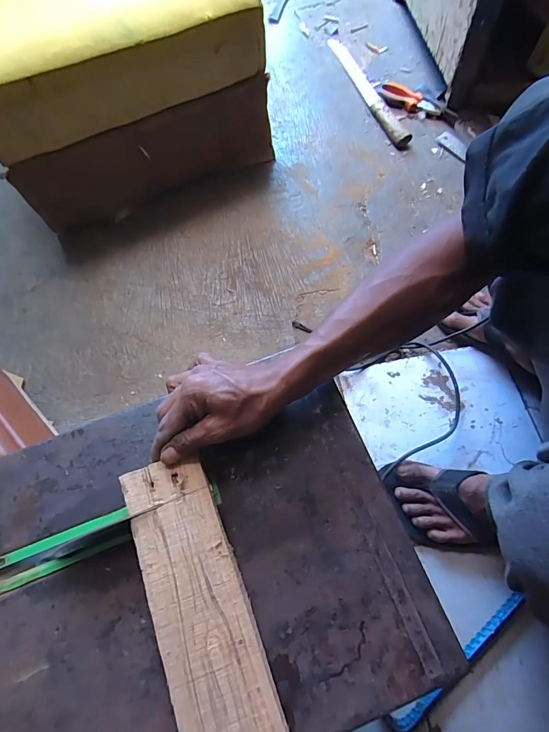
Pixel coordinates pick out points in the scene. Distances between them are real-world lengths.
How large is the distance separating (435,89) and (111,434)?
3.604 feet

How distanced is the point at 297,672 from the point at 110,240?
0.826 metres

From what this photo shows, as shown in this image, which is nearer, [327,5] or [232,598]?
[232,598]

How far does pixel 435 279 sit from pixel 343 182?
1.934 feet

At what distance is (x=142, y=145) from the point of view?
0.739m

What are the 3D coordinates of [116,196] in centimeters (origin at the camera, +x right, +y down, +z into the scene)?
(-33.0, -35.4, 78.2)

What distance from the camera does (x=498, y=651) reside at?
0.507 metres

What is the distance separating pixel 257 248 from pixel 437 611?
68.0 centimetres

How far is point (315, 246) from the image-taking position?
78.0 cm

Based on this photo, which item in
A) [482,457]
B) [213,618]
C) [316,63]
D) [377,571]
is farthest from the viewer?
[316,63]

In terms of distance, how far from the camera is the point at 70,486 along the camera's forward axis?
38.1 centimetres

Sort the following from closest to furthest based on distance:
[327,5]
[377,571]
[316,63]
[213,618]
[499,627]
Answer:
[213,618]
[377,571]
[499,627]
[316,63]
[327,5]

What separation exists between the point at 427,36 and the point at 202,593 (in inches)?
50.52

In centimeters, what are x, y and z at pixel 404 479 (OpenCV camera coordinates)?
(20.0, 17.5, 57.8)

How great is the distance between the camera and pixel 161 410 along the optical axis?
36.0 centimetres

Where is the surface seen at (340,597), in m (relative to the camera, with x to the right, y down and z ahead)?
(0.059, 0.208, 0.336)

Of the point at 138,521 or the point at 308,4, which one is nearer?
the point at 138,521

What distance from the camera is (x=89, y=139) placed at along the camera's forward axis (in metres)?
0.680

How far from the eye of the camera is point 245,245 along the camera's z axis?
0.794 meters

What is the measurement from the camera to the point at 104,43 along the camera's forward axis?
0.575 metres

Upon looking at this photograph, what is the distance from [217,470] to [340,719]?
226mm

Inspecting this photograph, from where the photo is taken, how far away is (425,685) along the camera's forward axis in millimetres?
310

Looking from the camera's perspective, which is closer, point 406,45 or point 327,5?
point 406,45
